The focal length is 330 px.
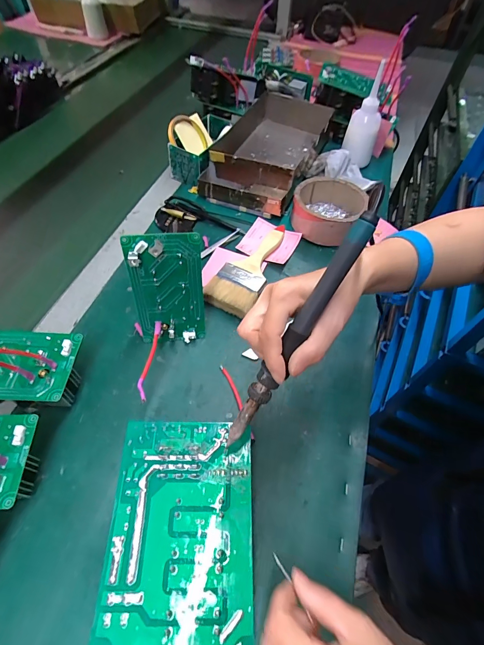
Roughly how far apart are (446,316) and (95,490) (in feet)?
2.103

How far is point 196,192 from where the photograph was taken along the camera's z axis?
60.3 centimetres

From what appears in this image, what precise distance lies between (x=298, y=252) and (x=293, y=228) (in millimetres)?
50

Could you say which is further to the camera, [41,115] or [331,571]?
[41,115]

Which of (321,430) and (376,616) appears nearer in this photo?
(321,430)

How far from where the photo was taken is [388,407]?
666 millimetres

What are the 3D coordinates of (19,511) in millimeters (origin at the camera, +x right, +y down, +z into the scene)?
(-216, 183, 318)

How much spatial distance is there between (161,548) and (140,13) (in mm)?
1541

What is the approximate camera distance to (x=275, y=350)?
232 mm

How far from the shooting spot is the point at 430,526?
0.492 meters

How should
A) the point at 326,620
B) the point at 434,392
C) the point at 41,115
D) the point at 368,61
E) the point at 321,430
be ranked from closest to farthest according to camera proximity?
the point at 326,620, the point at 321,430, the point at 434,392, the point at 41,115, the point at 368,61

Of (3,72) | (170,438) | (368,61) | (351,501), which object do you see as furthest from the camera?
(368,61)

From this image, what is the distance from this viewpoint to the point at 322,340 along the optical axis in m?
0.236

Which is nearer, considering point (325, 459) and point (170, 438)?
point (170, 438)

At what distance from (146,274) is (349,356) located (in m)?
0.283

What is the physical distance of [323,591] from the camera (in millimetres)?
212

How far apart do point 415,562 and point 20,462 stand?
0.560 m

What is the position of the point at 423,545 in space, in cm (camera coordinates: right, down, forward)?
(27.4, 33.8, 49.4)

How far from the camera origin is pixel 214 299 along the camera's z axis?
0.450 metres

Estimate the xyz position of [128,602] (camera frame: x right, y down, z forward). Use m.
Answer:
(-0.084, 0.208, 0.243)

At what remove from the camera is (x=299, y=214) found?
53.8cm

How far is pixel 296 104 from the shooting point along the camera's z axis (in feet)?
2.332

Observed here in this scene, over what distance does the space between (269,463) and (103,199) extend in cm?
60.7
